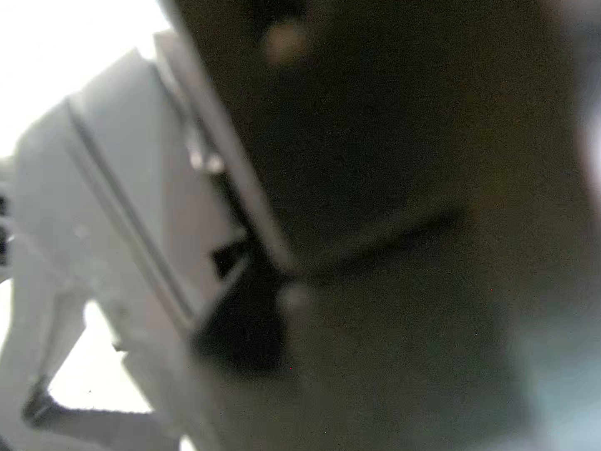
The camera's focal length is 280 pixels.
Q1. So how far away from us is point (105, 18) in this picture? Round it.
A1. 24 cm

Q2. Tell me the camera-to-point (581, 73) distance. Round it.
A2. 4 cm

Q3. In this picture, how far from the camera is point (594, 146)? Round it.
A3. 4 cm

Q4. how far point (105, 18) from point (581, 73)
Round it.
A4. 33 cm

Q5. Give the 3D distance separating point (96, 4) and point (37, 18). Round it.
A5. 5 cm

